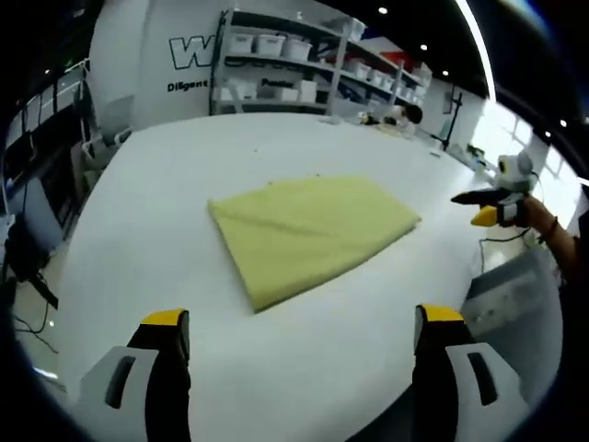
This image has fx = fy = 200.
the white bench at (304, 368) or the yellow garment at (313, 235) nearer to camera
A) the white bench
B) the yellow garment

A

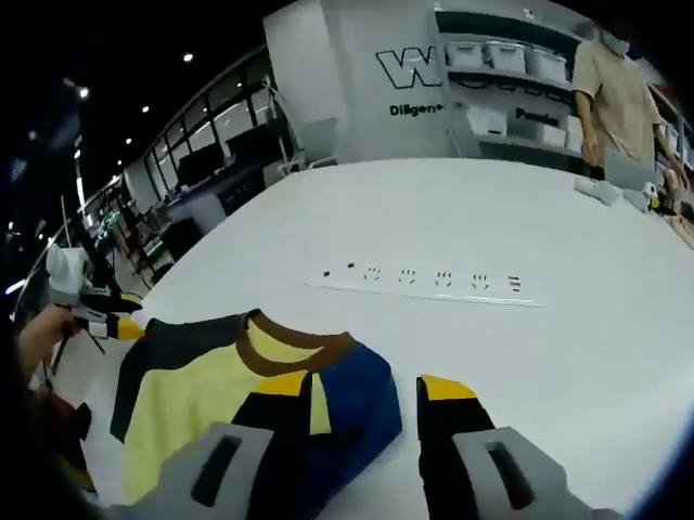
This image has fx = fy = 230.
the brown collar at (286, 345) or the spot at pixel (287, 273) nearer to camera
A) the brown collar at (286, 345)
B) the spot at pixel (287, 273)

A

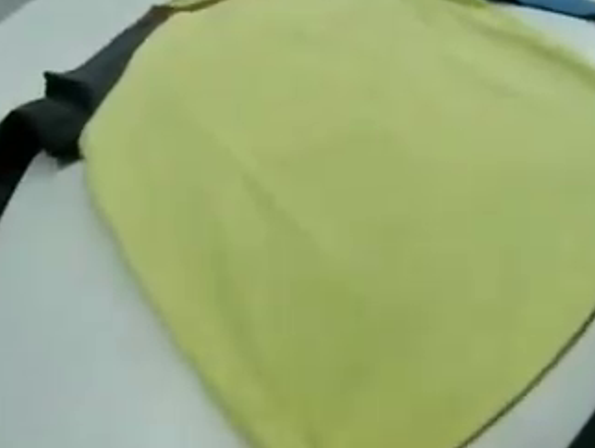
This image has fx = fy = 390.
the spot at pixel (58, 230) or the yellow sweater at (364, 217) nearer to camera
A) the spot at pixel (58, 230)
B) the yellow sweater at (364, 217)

B

